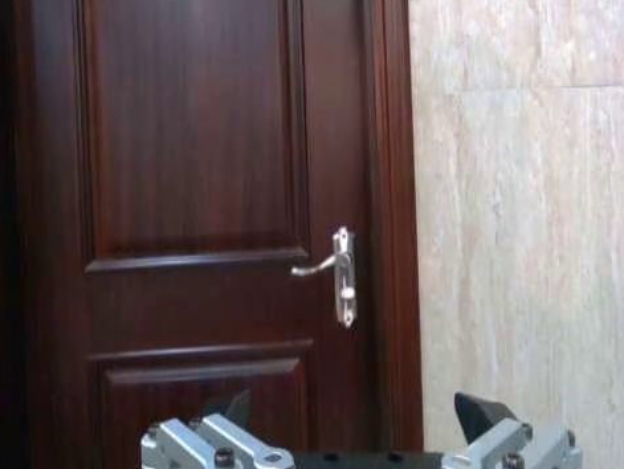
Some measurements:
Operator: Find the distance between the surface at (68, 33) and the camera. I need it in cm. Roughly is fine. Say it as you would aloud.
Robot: eighty-seven centimetres
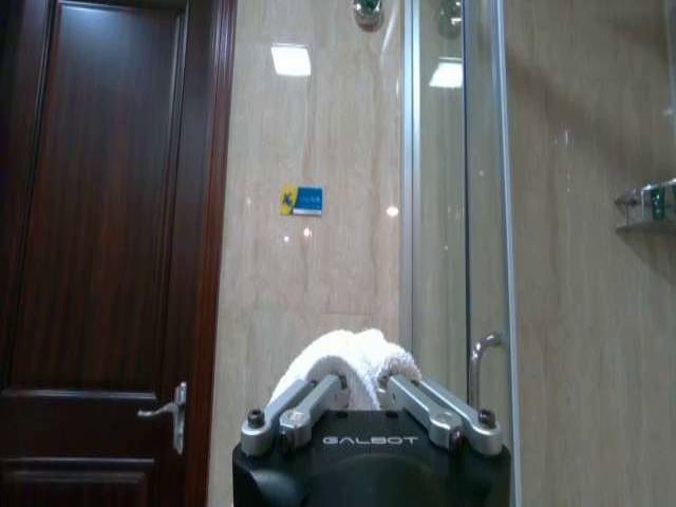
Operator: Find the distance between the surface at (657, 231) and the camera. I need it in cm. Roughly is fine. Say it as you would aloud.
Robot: one hundred three centimetres
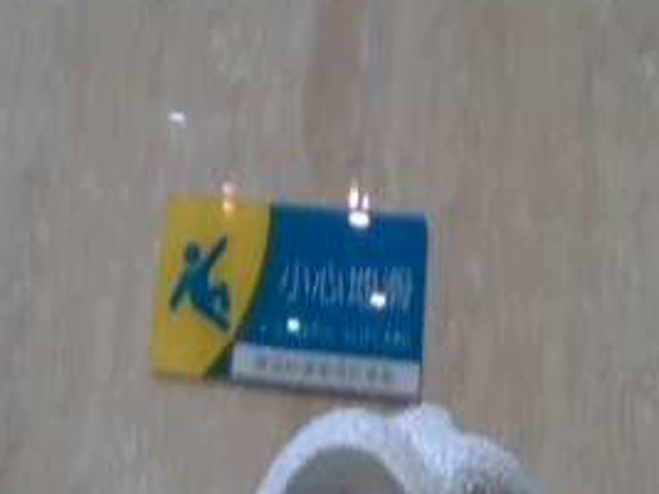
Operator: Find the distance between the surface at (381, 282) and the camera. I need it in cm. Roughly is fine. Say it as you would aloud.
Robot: thirty-five centimetres
